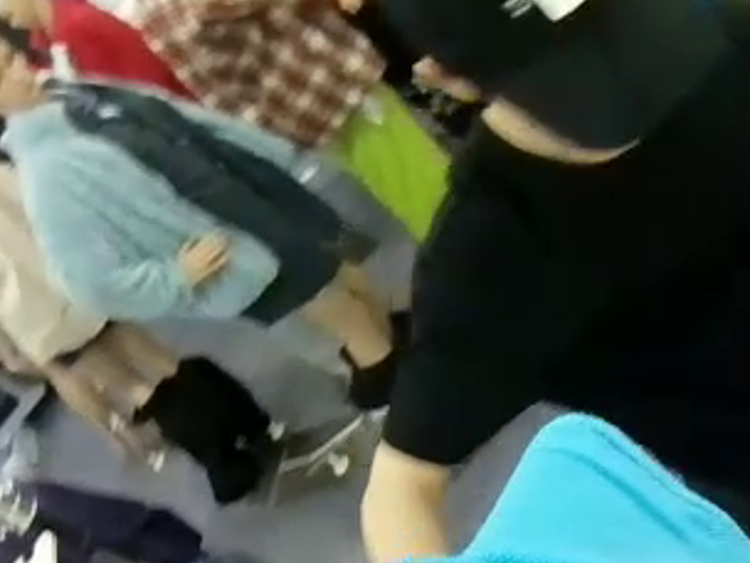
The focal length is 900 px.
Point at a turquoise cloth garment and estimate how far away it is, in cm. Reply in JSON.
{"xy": [112, 223], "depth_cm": 180.8}
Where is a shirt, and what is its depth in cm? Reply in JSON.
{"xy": [247, 28], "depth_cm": 204.7}
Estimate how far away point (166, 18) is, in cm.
202.6
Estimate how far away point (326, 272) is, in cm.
203.4
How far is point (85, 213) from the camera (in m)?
1.772
